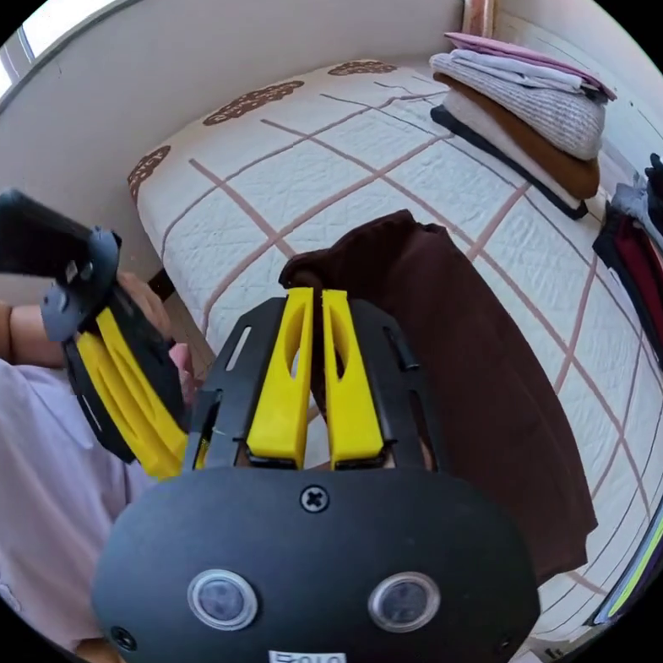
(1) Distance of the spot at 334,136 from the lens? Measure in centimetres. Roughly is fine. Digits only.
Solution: 45
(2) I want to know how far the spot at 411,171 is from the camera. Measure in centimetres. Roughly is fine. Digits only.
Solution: 39
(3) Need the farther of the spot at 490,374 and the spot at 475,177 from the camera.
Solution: spot at 475,177
